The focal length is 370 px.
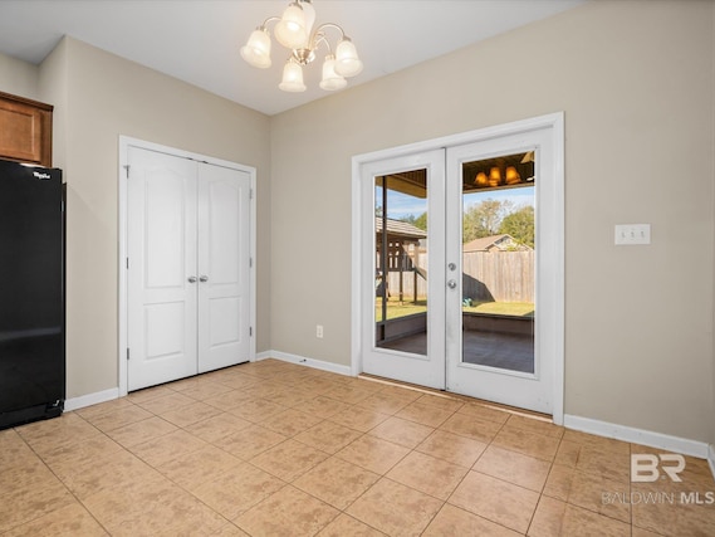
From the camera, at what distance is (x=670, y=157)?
7.36ft

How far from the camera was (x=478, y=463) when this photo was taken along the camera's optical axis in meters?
2.12

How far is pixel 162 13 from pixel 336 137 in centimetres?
174

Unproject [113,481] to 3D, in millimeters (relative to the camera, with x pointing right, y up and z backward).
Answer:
(-1271, -1105, -1927)

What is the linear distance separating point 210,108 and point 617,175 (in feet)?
11.9

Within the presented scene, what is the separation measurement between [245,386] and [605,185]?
3249mm

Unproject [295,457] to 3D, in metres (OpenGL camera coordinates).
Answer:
(-0.36, -1.11, -2.18)

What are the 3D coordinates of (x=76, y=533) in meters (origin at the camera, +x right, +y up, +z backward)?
(-1.17, -1.10, -1.54)

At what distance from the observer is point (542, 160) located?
2.75 m

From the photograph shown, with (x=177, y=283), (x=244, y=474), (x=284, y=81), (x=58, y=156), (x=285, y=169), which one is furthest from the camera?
(x=285, y=169)

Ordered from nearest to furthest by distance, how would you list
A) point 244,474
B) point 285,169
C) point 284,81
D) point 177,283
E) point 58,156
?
1. point 244,474
2. point 284,81
3. point 58,156
4. point 177,283
5. point 285,169

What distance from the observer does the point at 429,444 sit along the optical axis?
234 cm

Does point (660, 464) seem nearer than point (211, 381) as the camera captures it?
Yes

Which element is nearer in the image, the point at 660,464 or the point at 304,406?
the point at 660,464

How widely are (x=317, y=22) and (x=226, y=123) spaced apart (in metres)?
1.72

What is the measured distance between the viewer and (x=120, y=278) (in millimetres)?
3130

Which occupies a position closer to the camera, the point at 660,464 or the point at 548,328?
the point at 660,464

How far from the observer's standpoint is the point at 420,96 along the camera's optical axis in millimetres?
3265

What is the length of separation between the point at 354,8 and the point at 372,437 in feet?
9.43

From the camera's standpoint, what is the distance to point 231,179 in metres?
4.01

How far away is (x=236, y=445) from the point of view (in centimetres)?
231

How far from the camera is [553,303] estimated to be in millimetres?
2689

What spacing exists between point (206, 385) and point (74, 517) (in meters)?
1.80
